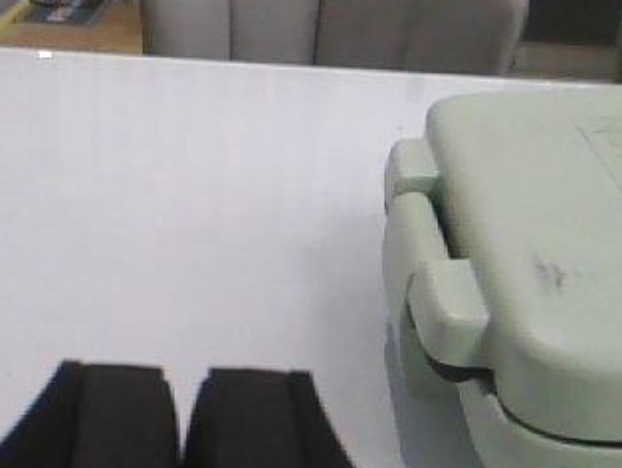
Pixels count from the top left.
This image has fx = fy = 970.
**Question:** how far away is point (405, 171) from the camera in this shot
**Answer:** 0.496 metres.

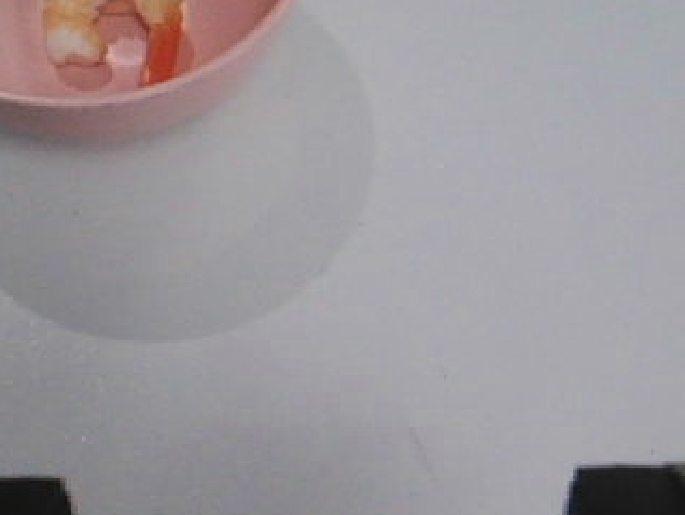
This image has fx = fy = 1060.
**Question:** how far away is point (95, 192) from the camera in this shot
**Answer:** 0.327 metres.

